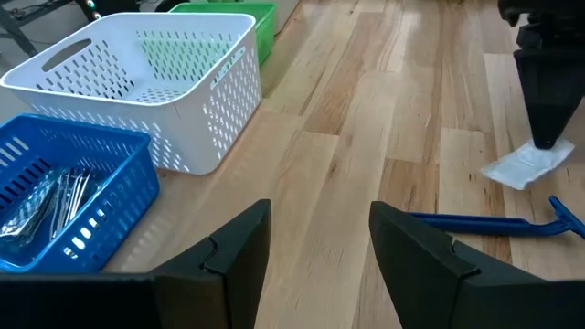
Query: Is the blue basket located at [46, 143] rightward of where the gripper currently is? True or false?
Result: false
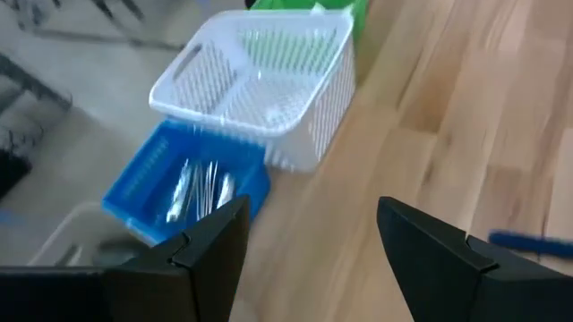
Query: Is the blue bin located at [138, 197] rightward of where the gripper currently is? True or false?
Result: false
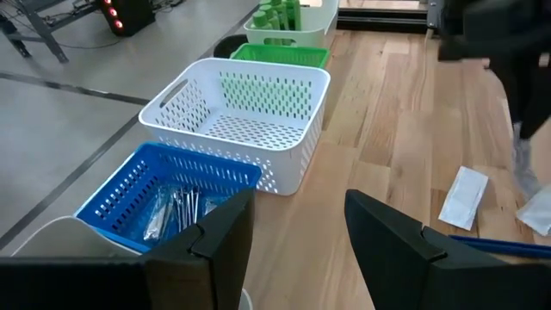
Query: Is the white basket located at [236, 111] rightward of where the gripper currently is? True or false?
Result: false
